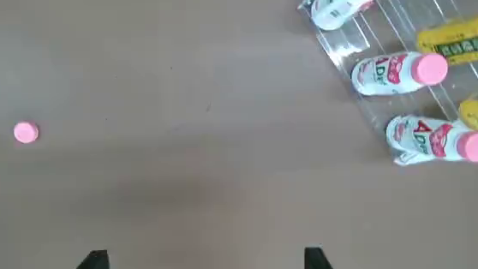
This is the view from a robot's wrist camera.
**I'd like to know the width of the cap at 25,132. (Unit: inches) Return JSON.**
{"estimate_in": 1.9}

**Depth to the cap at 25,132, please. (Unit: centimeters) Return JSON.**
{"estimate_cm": 61.8}

